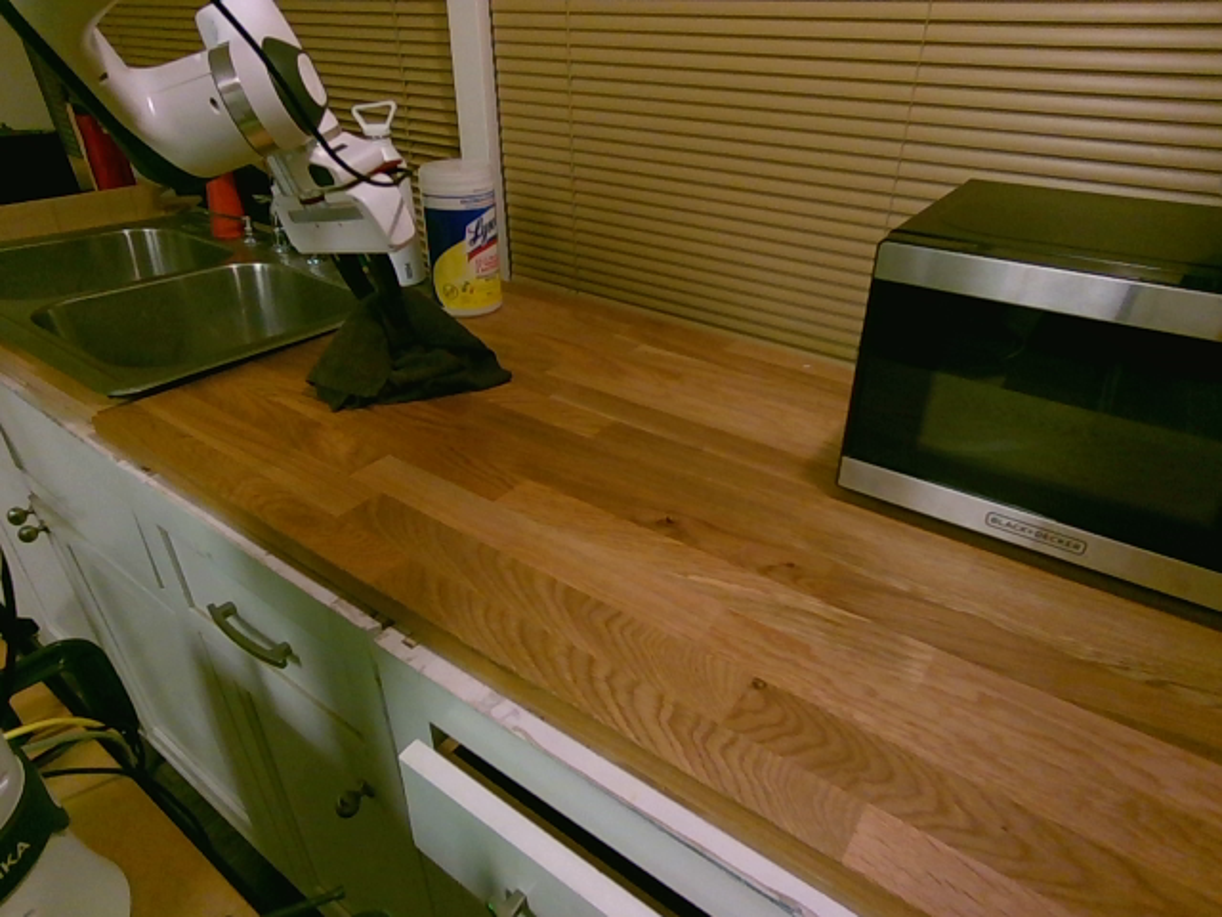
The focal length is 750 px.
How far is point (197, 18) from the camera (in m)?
0.704
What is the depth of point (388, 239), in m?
0.784
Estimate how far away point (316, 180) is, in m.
0.764
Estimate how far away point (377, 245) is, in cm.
80.2
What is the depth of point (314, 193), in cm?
79.7
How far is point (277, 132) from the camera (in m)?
0.676
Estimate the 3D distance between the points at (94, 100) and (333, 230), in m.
0.262
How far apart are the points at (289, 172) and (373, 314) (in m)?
0.188
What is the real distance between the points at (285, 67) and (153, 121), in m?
0.120
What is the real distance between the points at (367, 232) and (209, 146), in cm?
16.7
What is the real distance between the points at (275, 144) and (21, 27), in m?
0.198
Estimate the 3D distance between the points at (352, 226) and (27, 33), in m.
0.316
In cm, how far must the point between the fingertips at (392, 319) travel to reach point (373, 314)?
2.3
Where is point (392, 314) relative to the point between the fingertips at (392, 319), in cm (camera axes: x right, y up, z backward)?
0.8, 0.1, 2.9
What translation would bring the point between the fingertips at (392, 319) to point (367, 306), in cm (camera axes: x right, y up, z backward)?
-2.8, 1.5, 0.8
